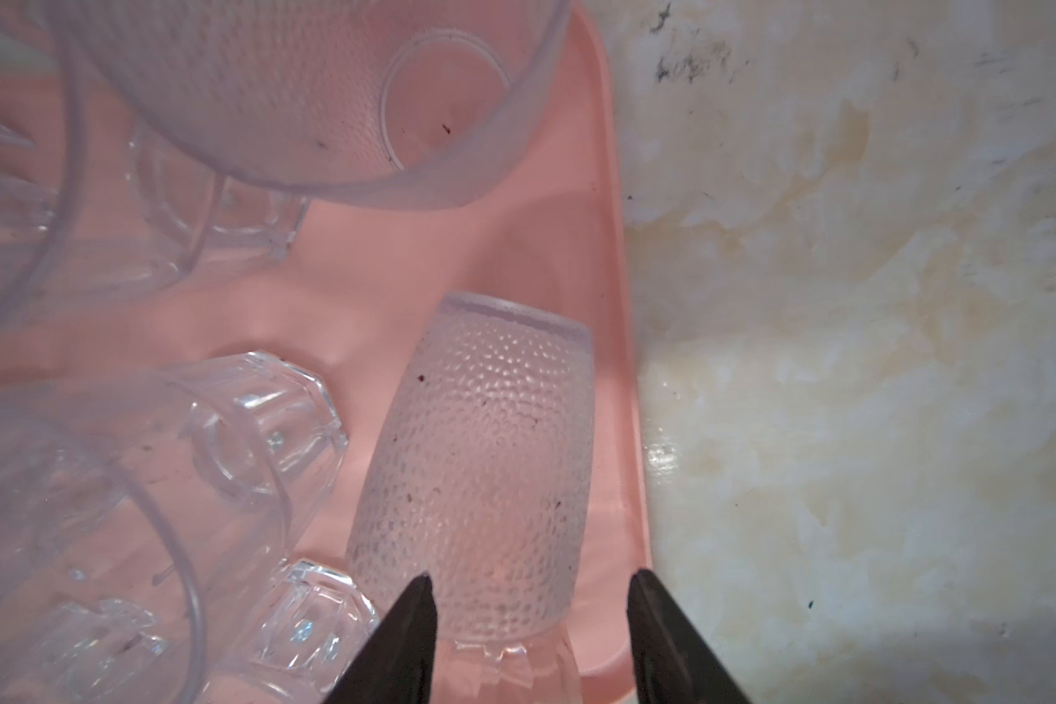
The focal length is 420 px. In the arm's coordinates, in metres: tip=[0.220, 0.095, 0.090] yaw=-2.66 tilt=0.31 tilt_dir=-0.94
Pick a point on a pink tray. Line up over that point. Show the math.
Pink tray: at (337, 310)
Going straight down, the gripper lands at: (535, 452)
Error right in the picture ≈ -0.077 m
Error up in the picture ≈ 0.055 m
Picture right, in the arm's axes = (cos(yaw), sin(yaw)) = (cos(-2.66), sin(-2.66)) = (-0.886, -0.463)
Picture up, in the arm's axes = (-sin(yaw), cos(yaw)) = (0.463, -0.886)
Move = error right × picture right + error up × picture up = -0.077 × (-0.886, -0.463) + 0.055 × (0.463, -0.886) = (0.094, -0.013) m
Target = tip + move = (0.220, 0.095) + (0.094, -0.013) = (0.314, 0.082) m
Length of the move = √(0.094² + (-0.013)²) = 0.095 m
Already lined up (within 0.02 m)? 0.095 ≥ 0.02, so no
